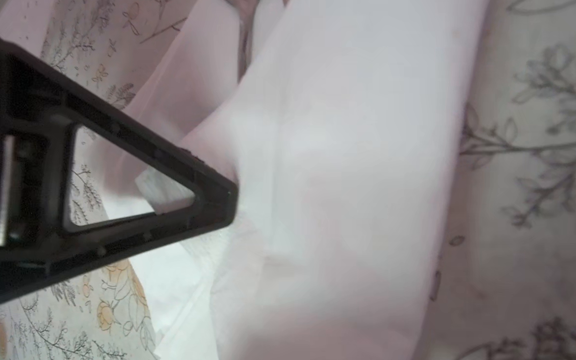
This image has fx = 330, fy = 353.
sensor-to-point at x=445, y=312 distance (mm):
90
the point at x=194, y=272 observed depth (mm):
131
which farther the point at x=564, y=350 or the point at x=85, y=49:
point at x=85, y=49
